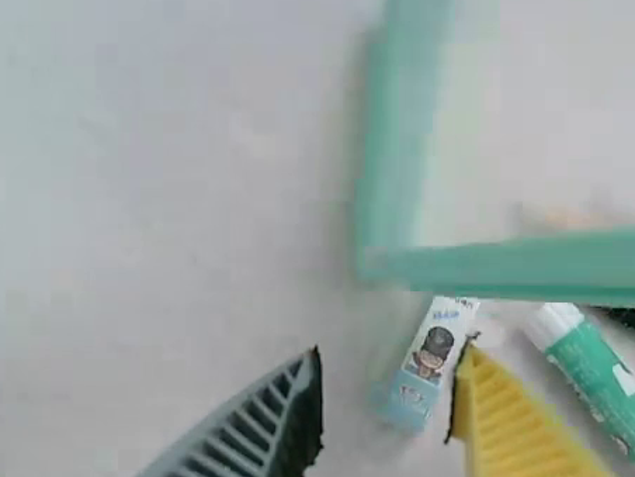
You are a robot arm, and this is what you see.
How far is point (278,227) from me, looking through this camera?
about 26.2 cm
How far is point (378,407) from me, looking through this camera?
about 23.8 cm
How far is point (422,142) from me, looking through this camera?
about 26.7 cm
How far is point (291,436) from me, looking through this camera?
about 10.8 cm
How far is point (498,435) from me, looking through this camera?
about 10.2 cm
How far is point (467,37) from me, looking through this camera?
about 28.0 cm
